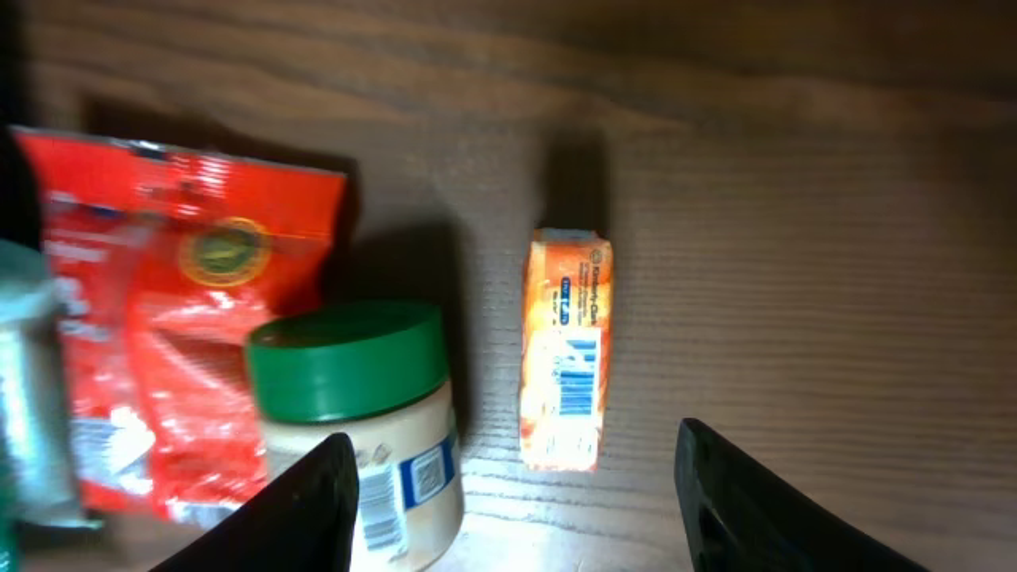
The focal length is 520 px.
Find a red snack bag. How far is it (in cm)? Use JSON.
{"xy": [188, 231], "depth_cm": 18.4}
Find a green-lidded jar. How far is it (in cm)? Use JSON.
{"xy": [347, 364], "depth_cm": 15.0}
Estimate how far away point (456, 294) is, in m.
0.209
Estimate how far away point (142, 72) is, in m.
0.200
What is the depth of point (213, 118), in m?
0.202
